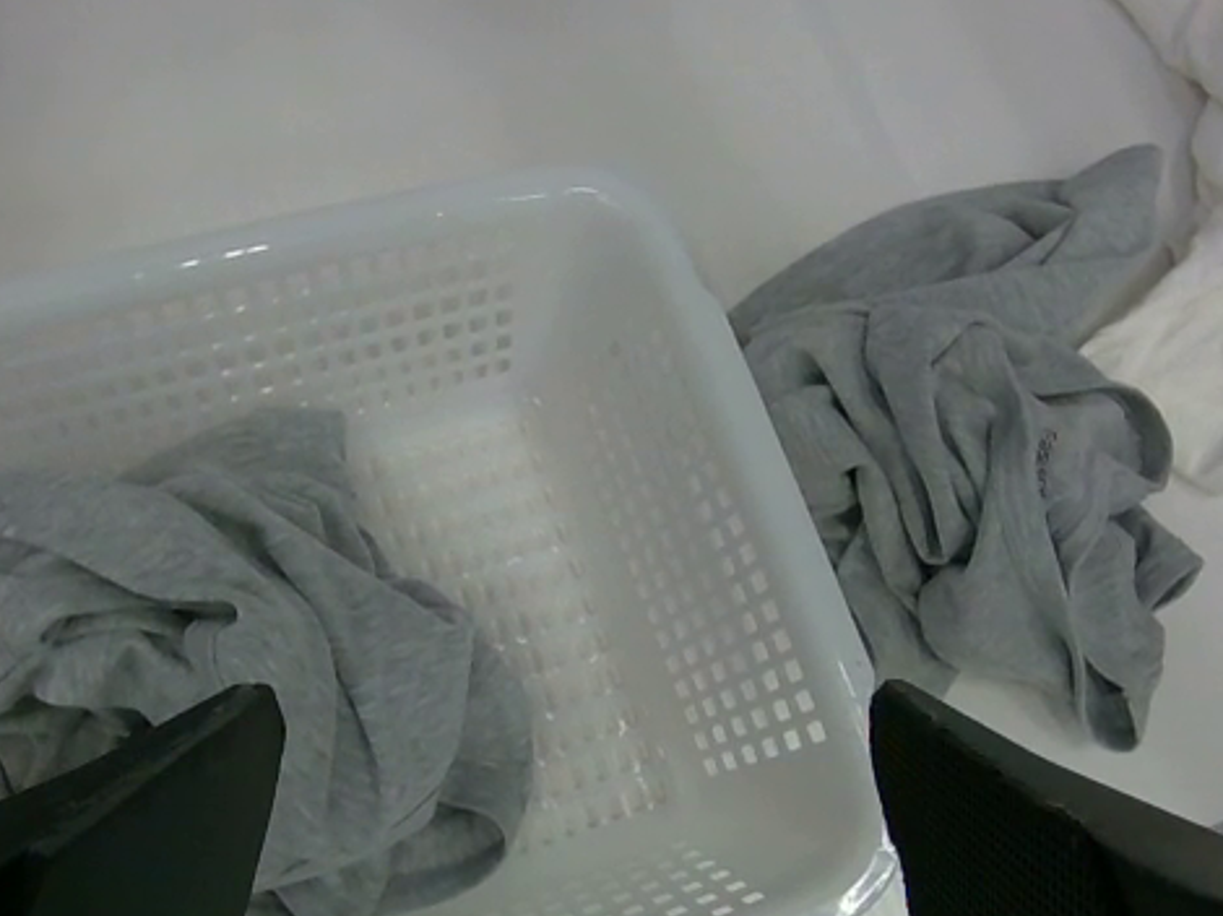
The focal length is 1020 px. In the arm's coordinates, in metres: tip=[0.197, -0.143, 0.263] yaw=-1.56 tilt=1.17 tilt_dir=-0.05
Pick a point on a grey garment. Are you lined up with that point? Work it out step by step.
Grey garment: at (977, 472)
Spot straight below the gripper: (483, 811)
Error right in the image ≈ 0.174 m
Error up in the image ≈ 0.120 m
Image right, in the arm's axes = (cos(yaw), sin(yaw)) = (cos(-1.56), sin(-1.56)) = (0.011, -1.000)
Image up, in the arm's axes = (-sin(yaw), cos(yaw)) = (1.000, 0.011)
Move = error right * image right + error up * image up = 0.174 * (0.011, -1.000) + 0.120 * (1.000, 0.011) = (0.122, -0.173) m
New position = tip + move = (0.197, -0.143) + (0.122, -0.173) = (0.319, -0.316) m
Distance to move = sqrt(0.122^2 + (-0.173)^2) = 0.212 m
Lined up (within 0.02 m)? 0.212 >= 0.02, so no
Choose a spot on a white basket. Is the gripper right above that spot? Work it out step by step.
White basket: at (565, 456)
Spot straight below the gripper: (483, 811)
Error right in the image ≈ 0.031 m
Error up in the image ≈ 0.145 m
Image right, in the arm's axes = (cos(yaw), sin(yaw)) = (cos(-1.56), sin(-1.56)) = (0.011, -1.000)
Image up, in the arm's axes = (-sin(yaw), cos(yaw)) = (1.000, 0.011)
Move = error right * image right + error up * image up = 0.031 * (0.011, -1.000) + 0.145 * (1.000, 0.011) = (0.145, -0.029) m
New position = tip + move = (0.197, -0.143) + (0.145, -0.029) = (0.342, -0.172) m
Distance to move = sqrt(0.145^2 + (-0.029)^2) = 0.148 m
Lined up (within 0.02 m)? 0.148 >= 0.02, so no
